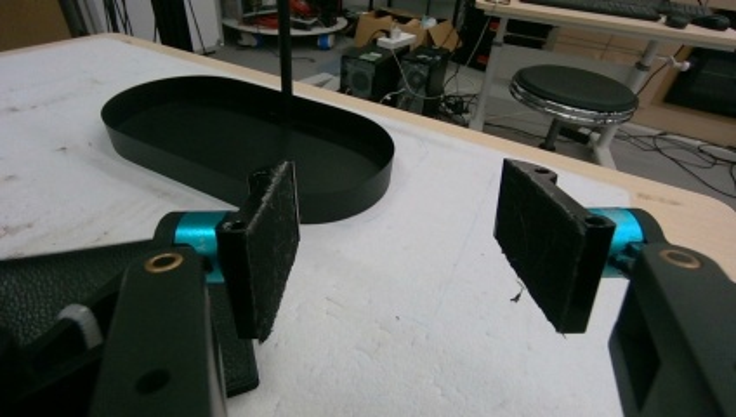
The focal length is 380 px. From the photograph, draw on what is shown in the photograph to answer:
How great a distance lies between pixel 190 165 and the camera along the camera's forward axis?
11.85 inches

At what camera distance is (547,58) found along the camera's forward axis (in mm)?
1611

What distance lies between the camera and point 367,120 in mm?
380

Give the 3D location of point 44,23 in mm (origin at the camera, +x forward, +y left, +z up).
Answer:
(1642, 1416, 806)

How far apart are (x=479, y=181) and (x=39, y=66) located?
591 millimetres

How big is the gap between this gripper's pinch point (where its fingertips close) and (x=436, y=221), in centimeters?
20.2

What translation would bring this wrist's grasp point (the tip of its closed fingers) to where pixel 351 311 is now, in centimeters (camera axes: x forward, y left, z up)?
(12.1, 1.9, -5.8)

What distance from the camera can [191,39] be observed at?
1.413 meters

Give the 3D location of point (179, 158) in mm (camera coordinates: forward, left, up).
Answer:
(302, 151, 39)

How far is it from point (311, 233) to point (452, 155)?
0.188 metres

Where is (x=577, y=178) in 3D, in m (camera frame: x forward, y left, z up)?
(0.381, -0.212, 0.030)

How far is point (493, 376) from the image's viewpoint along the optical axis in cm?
20.6

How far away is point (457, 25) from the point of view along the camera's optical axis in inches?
102.61

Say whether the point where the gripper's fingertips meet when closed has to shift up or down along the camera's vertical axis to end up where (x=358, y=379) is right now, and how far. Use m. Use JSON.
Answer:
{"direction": "down", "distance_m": 0.084}

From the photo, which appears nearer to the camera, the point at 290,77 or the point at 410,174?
the point at 410,174

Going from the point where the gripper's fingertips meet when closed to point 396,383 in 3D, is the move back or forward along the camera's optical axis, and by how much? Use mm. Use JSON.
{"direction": "forward", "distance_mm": 87}

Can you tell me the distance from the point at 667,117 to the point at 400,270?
253.0 centimetres

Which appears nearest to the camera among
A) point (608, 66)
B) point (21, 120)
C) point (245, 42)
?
point (21, 120)

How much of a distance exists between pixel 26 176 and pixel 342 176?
0.264 m

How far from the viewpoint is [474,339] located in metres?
0.224

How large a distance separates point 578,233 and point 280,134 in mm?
365

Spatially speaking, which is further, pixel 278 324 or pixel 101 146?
pixel 101 146

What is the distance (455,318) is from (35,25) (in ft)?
7.231

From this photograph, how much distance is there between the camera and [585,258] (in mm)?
76

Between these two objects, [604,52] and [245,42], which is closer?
[604,52]

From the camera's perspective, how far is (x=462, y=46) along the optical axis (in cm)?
260.9

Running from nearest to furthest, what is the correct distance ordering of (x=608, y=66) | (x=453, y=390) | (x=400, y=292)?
(x=453, y=390)
(x=400, y=292)
(x=608, y=66)
